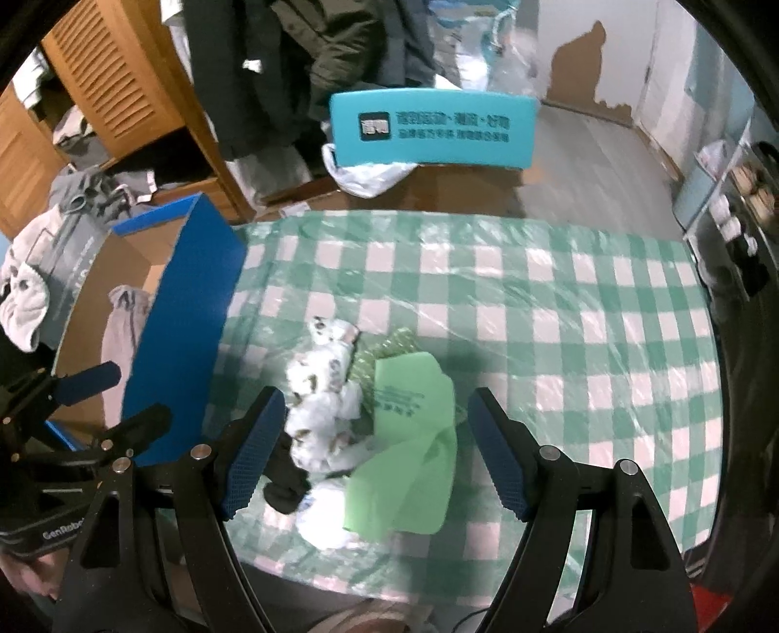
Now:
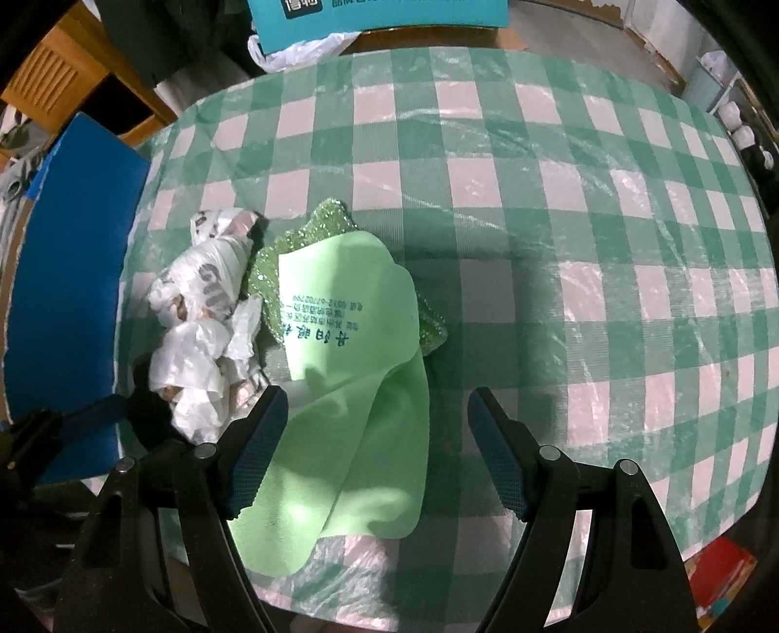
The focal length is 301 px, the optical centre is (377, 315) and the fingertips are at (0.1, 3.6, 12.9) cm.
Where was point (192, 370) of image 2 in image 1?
[320, 422]
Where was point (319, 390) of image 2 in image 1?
[393, 441]
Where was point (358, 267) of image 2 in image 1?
[422, 373]
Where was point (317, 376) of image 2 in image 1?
[393, 433]
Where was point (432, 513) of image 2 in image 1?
[451, 519]
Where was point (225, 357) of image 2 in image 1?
[338, 417]
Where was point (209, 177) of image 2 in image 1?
[313, 286]
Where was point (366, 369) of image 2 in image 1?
[423, 430]
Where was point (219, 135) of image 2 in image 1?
[320, 253]
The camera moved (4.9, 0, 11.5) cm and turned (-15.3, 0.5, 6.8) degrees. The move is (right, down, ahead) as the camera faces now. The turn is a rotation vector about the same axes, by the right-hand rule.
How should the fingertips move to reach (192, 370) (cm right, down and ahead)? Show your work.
In image 1: (320, 422)
Lens distortion: too large to triangulate
Depth by eye ≈ 12.3 cm
Right of the camera ≈ -8.8 cm
Down from the camera ≈ 2.7 cm
From the fingertips = (right, down, depth) − fingertips = (-8.8, 2.7, 12.3) − (0.1, 3.6, 12.9) = (-8.9, -0.9, -0.6) cm
Would closing now pinch that exact spot? no
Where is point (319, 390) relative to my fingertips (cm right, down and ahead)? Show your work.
In image 1: (393, 441)
Lens distortion: small
Corrected for the turn = (393, 441) rotated by (15.3, -0.5, -6.8) degrees = (399, 352)
Parallax in x = 399 − 319 = 80 px
Pixels from centre = 399 − 377 = 22 px
Depth = (focal length × move right − pixels from centre × move ahead) / parallax = (301 × 4.9 − 22 × 11.5) / 80 = (1474.9 − 253) / 80 = 1221.9 / 80 = 15.3 cm
Right of the camera ≈ -3.0 cm
Down from the camera ≈ 4.0 cm
From the fingertips = (right, down, depth) − fingertips = (-3.0, 4.0, 15.3) − (0.1, 3.6, 12.9) = (-3.1, 0.4, 2.4) cm
Would closing now pinch that exact spot? no
